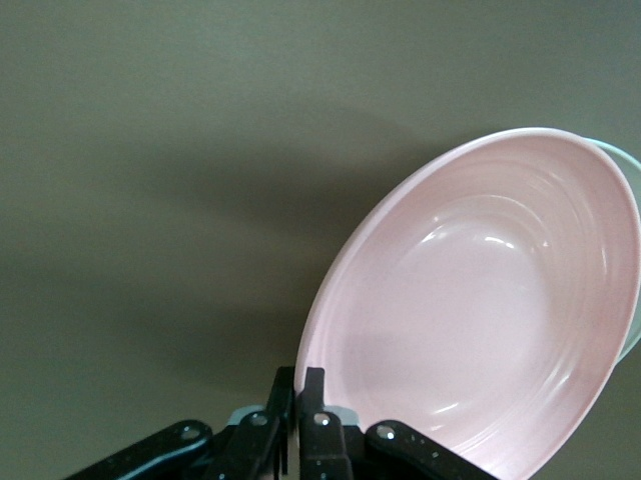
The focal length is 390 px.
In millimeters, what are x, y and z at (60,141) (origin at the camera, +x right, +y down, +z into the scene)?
(-143, -56, 209)

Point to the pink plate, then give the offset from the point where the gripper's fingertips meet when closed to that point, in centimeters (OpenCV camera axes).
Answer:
[481, 320], offset (7.8, -2.9, 0.3)

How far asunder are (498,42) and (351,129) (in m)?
0.098

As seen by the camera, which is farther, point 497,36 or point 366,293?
point 497,36

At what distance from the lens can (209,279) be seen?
0.804 feet

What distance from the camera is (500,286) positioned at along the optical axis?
165 millimetres

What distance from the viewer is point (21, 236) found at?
222 millimetres

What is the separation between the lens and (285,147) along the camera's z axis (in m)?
0.225

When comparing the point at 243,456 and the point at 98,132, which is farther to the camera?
the point at 98,132

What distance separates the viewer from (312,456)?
94 mm

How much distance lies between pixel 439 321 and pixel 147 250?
173 mm

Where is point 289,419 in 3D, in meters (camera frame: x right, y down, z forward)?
(-0.012, 0.062, 0.137)

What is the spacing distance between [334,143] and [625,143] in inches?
7.55

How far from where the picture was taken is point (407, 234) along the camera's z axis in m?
0.145

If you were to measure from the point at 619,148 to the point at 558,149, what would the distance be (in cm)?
16.4

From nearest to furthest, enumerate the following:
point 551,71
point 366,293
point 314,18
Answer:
point 366,293
point 314,18
point 551,71

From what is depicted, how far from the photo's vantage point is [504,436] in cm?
17.4

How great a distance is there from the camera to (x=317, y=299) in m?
0.120
